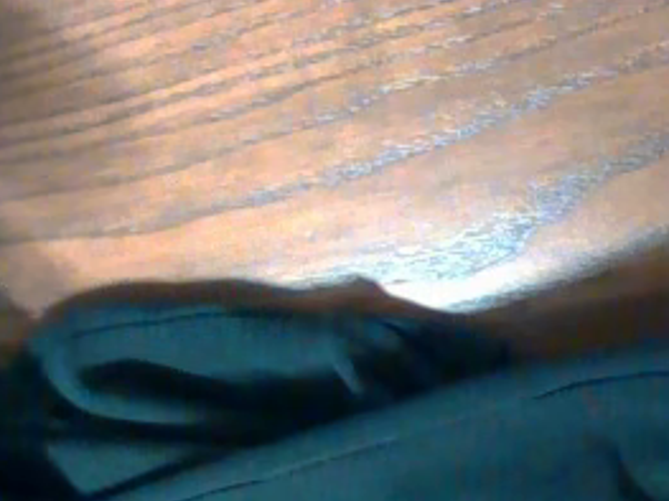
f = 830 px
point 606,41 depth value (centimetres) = 21.6
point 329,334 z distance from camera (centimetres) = 25.6
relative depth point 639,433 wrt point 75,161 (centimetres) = -6.6
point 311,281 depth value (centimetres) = 26.2
